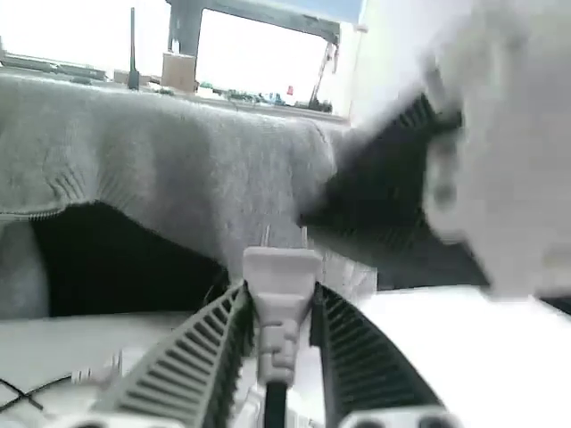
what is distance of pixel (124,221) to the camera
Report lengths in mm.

Looks like 426 mm.

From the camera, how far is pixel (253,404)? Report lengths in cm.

Roughly 32.5 cm from the viewpoint.

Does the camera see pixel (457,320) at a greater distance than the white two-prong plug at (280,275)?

yep

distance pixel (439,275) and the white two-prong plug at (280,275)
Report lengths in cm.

4.6 cm or so.

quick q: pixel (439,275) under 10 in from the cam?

yep

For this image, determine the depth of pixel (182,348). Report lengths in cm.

About 9.7 cm from the camera.

